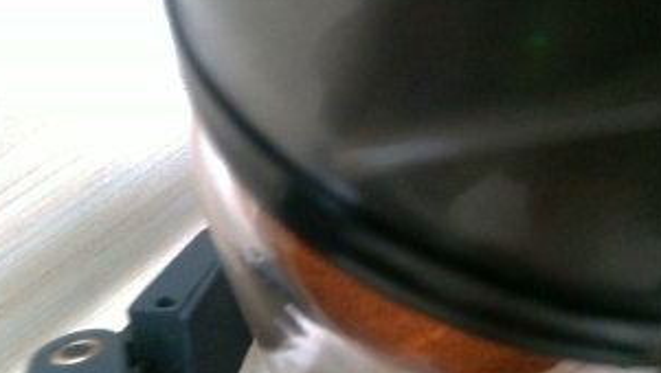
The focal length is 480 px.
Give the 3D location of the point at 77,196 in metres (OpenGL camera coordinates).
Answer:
(-0.074, -0.003, -0.146)

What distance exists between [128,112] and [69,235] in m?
0.048

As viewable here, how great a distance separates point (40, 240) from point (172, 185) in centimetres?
3.9

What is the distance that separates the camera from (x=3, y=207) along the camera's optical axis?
0.143 m

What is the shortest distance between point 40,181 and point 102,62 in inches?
2.14

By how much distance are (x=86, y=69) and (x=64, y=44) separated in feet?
0.055

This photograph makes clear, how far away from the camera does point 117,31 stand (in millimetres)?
192

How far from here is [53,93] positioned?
6.70 inches

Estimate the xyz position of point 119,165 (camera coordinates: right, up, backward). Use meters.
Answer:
(-0.065, 0.006, -0.153)

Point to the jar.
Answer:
[514,172]

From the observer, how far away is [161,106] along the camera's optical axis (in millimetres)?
168

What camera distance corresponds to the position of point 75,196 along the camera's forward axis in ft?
0.478

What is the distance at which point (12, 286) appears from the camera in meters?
0.129

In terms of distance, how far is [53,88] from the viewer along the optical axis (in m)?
0.172

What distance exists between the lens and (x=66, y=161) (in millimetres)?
153
